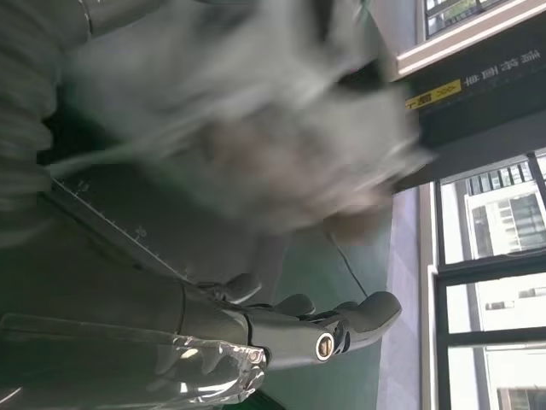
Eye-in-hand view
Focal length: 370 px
Need the closer of point <187, 260> and point <100, 201> to the camera.
Answer: point <100, 201>
need distance point <187, 260> to point <174, 184>
Measure in mm.
Answer: 57 mm
Check whether the distance from the camera to point <156, 172> is below 130 mm.
Answer: no
How far does point <469, 151> lie from the point of view of this shot? Measure in mm.
Answer: 259 mm
Is it the case that point <502, 128> lies farther from the camera than point <426, 175>?
Answer: no
camera to point <174, 184> distance pls
Measure in mm.
Answer: 276 mm
